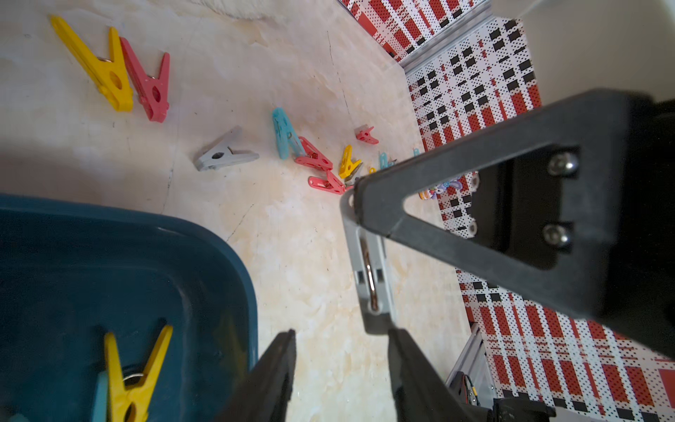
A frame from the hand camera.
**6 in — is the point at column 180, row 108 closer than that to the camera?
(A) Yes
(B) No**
(B) No

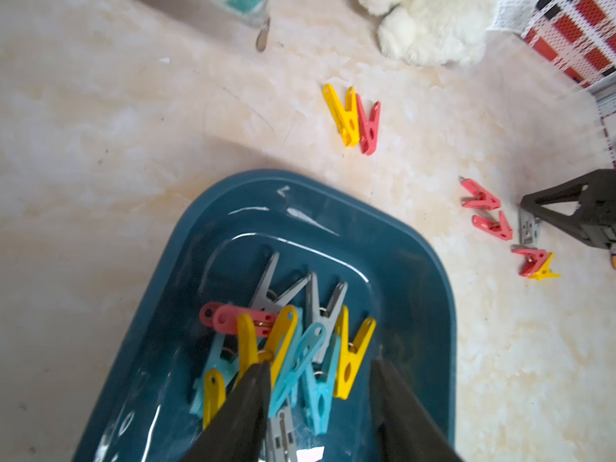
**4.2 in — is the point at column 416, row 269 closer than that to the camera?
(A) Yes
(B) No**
(B) No

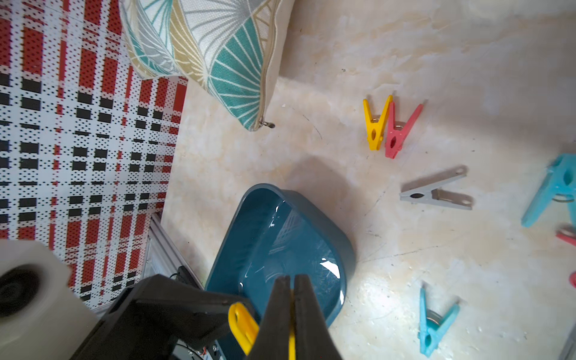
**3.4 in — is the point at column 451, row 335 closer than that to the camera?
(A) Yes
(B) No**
(B) No

